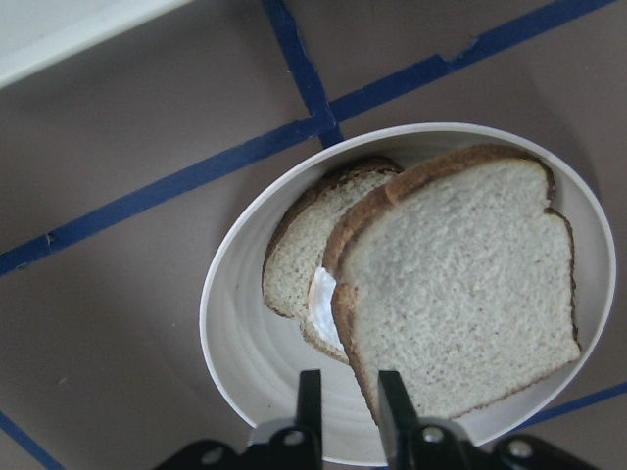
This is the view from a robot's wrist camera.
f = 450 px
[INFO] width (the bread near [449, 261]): 105 millimeters
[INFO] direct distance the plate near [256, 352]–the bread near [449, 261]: 115 millimeters
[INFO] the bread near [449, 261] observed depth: 182 millimeters
